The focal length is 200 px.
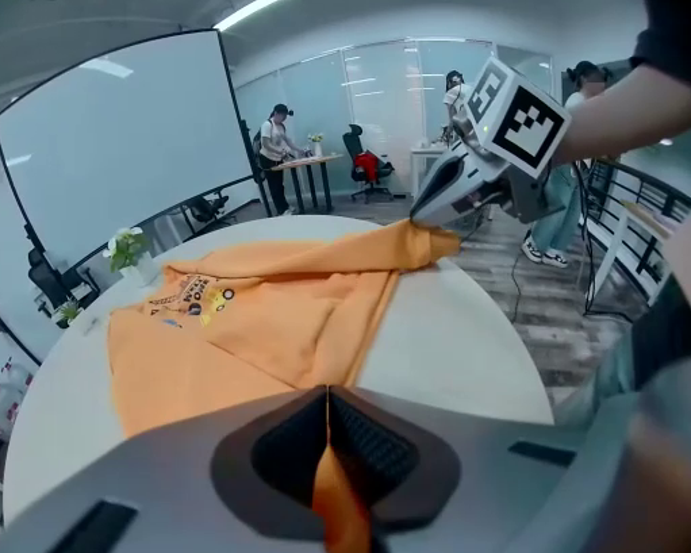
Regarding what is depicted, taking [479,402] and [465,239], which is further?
[465,239]

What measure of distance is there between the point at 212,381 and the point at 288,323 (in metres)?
0.095

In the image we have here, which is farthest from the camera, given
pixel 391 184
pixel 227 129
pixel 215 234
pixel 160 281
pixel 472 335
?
pixel 391 184

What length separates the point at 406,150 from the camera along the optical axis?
287.8 centimetres

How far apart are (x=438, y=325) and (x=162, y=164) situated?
1231 mm

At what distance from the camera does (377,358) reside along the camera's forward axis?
18.4cm

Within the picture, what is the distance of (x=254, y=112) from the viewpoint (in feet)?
9.572

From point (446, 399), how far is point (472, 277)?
1.502m

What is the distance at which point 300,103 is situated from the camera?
2754mm

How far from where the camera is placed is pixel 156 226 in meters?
2.208

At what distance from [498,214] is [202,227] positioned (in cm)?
442.5

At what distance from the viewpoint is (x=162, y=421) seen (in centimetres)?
12.3

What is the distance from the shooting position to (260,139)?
226.4 centimetres

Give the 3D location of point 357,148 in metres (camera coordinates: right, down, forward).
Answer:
(0.211, -1.923, 2.796)

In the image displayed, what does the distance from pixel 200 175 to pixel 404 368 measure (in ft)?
3.961

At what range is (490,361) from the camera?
0.163 meters

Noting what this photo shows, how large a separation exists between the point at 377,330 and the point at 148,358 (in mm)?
268

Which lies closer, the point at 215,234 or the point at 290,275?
the point at 290,275

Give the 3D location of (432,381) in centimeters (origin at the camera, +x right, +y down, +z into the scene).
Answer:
(7.7, 9.0, 15.9)

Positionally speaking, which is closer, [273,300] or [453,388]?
[453,388]

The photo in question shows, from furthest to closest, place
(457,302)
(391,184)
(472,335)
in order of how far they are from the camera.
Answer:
(391,184), (457,302), (472,335)

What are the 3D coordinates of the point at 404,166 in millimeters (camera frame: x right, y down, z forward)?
(964, -1739, 3016)

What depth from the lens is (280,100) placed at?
2756 millimetres
